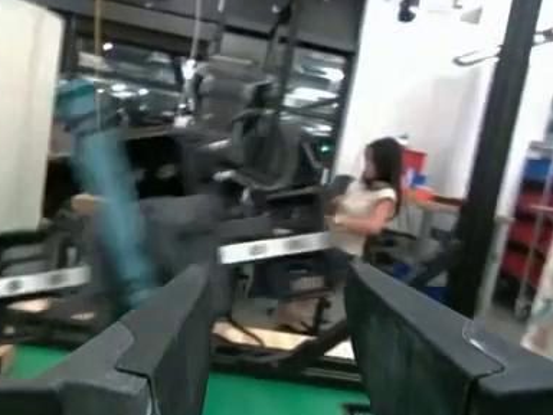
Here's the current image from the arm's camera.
| point column 321, row 26 depth estimate | 12.9 feet. |
| deeper of point column 324, row 337 and point column 408, row 12 | Point column 408, row 12. |
| point column 69, row 6 camera depth | 11.6 feet. |
| point column 244, row 19 distance from lens | 12.6 feet. |
| straight-line distance point column 244, row 19 to point column 13, row 59 | 12.1 feet. |
| point column 429, row 159 z-depth | 12.8 feet. |
| est. distance point column 429, row 159 to point column 324, row 337 | 11.4 feet. |
